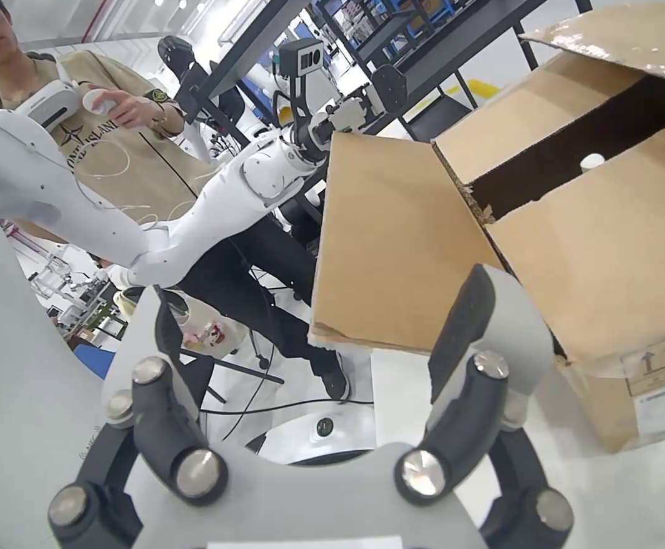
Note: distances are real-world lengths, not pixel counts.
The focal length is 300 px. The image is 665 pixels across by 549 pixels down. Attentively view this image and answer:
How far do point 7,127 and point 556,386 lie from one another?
28.06 inches

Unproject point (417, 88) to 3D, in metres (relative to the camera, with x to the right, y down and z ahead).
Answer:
(0.197, -0.431, 0.673)

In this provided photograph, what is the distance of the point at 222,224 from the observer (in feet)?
1.884

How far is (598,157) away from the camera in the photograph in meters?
0.201

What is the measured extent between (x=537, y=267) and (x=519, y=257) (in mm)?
13

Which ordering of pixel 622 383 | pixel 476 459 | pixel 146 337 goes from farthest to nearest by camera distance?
pixel 622 383, pixel 146 337, pixel 476 459

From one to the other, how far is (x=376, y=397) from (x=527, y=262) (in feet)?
0.893

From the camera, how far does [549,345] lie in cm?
7.7

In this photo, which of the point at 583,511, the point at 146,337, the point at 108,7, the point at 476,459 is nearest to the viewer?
the point at 476,459

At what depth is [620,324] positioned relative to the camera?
129mm

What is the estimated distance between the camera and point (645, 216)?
14.5 cm

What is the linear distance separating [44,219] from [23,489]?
1.240ft

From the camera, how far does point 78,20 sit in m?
3.408

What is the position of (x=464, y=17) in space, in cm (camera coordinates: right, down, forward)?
(36.1, -69.4, 74.4)

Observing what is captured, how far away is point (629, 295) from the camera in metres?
0.132

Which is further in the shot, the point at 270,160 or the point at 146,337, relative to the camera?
the point at 270,160

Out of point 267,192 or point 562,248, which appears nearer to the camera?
point 562,248

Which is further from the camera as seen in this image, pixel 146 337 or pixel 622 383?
pixel 622 383

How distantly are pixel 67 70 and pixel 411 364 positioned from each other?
99.5cm

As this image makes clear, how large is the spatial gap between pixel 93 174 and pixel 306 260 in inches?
25.28

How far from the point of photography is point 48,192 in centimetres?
42.7

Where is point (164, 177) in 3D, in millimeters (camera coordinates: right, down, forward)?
(-453, -250, 771)

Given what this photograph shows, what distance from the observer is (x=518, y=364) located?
7.8 cm
